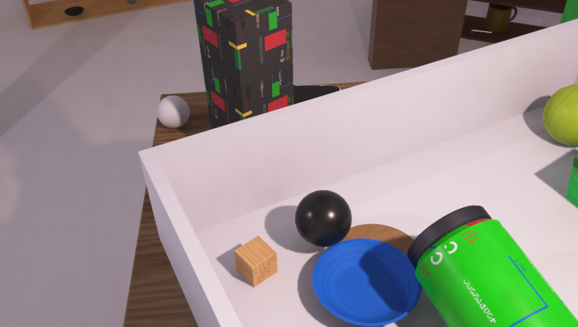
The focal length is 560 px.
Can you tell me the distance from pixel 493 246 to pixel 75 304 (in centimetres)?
108.1

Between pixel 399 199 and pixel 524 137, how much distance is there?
20.7cm

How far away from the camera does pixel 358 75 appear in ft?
6.536

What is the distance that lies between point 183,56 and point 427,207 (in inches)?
65.14

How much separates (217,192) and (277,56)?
0.517 feet

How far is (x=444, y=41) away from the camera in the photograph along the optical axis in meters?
1.968

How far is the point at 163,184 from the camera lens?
49.0 centimetres

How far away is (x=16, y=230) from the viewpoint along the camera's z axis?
4.765ft

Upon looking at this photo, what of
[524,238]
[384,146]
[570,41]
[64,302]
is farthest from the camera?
[64,302]

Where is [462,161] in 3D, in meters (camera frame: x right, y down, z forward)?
(0.211, -0.002, 0.684)

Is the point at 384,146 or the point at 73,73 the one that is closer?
the point at 384,146

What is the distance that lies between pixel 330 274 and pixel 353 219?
0.090m

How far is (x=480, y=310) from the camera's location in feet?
1.404

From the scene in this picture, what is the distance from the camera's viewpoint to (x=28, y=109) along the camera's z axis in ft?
6.146

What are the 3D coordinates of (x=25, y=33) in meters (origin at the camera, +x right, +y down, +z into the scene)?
(-1.075, -0.533, 2.293)

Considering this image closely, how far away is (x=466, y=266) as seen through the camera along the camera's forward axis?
44.2 centimetres

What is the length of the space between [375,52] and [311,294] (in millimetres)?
1547

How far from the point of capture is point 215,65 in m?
0.615

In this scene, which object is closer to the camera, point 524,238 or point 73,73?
point 524,238

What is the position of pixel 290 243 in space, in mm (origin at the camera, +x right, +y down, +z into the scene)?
(2, 84, 590)

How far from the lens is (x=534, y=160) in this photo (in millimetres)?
684

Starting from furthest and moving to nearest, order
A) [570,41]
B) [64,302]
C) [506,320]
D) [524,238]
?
1. [64,302]
2. [570,41]
3. [524,238]
4. [506,320]

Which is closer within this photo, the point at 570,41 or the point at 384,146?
the point at 384,146
